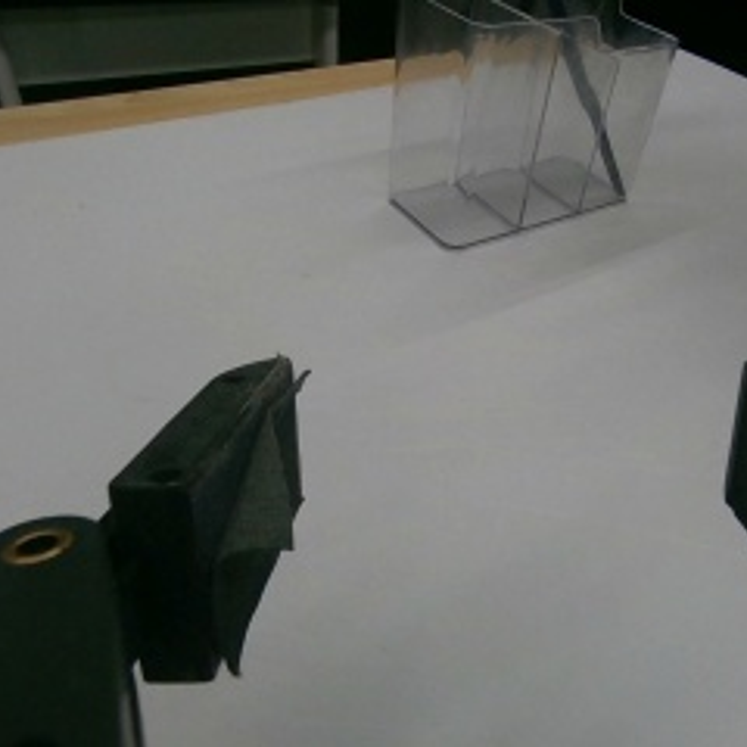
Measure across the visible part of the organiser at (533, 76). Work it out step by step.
Real size ≈ 13.2 cm
Edges: (393, 124), (652, 124)
Apparent size = 652 - 393 = 259 px
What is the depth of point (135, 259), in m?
0.290
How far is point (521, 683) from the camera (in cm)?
17.5
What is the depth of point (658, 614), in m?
0.195
